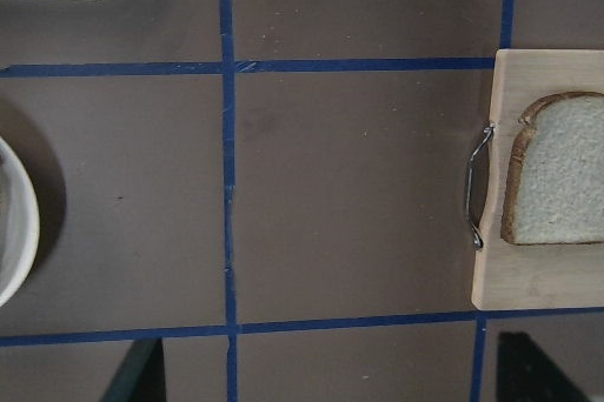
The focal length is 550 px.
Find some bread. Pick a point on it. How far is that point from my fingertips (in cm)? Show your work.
Where the fingertips would meet: at (326, 345), depth ≈ 16.0 cm
Bread: at (572, 151), depth ≈ 46.6 cm
Ahead = object depth - fingertip depth = 46.6 - 16.0 = 30.6 cm
Right of the fingertips ≈ 23.2 cm
Down from the fingertips ≈ -5.5 cm
Distance = √(ahead² + right² + down²) = √(30.6² + 23.2² + (-5.5)²) = 38.8 cm
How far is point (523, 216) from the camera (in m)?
0.472
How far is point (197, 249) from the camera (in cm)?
48.0
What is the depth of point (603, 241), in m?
0.486
